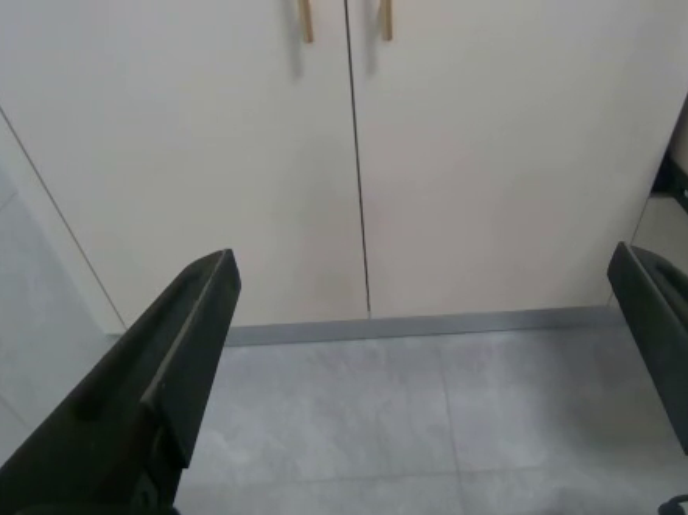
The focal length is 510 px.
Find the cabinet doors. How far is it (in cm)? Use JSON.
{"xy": [514, 140], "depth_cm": 66.1}
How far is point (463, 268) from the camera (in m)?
0.821
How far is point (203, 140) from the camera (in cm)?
63.1
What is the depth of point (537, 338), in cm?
101.0
